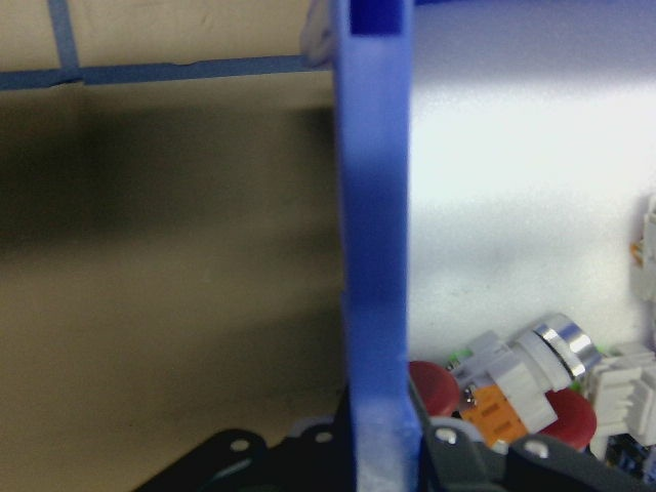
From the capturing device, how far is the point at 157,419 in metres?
0.332

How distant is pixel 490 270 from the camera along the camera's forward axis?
0.219m

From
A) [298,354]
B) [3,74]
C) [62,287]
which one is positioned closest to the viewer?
[3,74]

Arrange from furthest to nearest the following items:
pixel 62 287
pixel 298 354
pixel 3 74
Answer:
pixel 298 354, pixel 62 287, pixel 3 74

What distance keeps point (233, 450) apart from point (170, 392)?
0.814 ft

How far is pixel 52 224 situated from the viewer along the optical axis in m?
0.285

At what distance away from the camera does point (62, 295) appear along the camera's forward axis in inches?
11.67

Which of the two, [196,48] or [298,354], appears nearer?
[196,48]

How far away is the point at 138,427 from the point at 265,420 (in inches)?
3.49

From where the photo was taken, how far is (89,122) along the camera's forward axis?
0.901ft

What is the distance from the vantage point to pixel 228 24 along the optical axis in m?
0.277

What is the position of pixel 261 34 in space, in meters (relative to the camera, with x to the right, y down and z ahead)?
(-0.042, -0.126, 0.282)

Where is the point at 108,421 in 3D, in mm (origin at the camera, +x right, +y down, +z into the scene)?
(-153, 120, 324)

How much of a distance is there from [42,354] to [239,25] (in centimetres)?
23.9

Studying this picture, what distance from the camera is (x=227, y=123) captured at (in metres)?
0.292

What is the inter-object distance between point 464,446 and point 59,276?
0.273 m

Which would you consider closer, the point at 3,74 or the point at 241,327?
the point at 3,74

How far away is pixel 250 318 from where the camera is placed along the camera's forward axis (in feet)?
1.090

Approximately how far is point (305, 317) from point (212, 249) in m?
0.082

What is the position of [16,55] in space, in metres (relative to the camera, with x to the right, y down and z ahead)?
(-0.172, -0.104, 0.258)

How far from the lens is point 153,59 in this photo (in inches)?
10.77

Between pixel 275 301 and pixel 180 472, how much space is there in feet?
0.766
